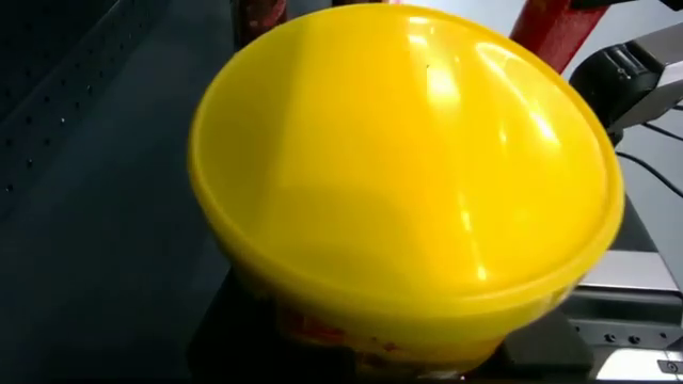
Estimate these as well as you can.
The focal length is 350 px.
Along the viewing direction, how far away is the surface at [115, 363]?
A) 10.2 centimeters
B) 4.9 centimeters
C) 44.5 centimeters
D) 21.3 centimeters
D)
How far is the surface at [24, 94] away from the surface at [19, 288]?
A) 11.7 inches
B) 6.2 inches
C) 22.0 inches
B)
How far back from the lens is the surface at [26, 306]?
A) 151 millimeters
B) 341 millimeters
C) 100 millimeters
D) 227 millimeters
D)
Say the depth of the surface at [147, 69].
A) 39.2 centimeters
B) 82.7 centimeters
A)
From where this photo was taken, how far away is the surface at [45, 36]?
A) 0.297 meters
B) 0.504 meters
A)
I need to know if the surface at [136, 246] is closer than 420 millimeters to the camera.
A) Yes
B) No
A)
